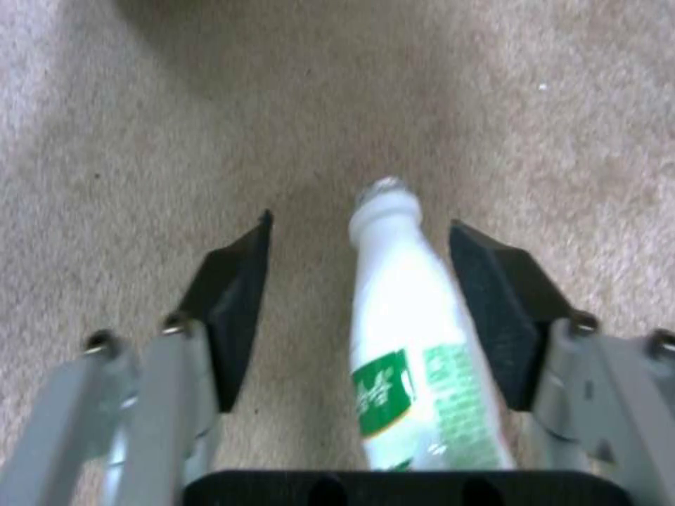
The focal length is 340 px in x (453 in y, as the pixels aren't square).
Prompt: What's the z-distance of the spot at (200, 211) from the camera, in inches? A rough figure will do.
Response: 8 in

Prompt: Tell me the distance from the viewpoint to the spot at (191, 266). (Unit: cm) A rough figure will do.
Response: 18 cm

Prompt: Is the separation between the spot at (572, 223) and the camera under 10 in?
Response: Yes

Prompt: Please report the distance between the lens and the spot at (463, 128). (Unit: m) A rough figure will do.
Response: 0.20 m

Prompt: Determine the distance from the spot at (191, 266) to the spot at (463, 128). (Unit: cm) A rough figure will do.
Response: 16 cm

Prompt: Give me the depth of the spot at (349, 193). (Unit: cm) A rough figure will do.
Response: 19 cm

